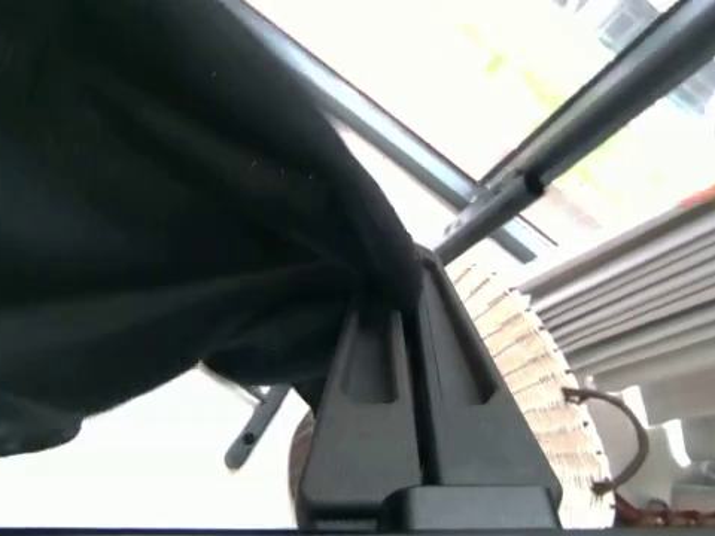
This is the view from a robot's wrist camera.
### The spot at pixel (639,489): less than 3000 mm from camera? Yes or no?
Yes

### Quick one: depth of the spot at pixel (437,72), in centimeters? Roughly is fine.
116 cm

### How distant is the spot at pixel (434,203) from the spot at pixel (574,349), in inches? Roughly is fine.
21 in

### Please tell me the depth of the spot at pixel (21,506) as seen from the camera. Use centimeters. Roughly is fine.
77 cm

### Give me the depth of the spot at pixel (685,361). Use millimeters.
1150 mm

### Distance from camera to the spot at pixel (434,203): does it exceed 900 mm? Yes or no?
Yes

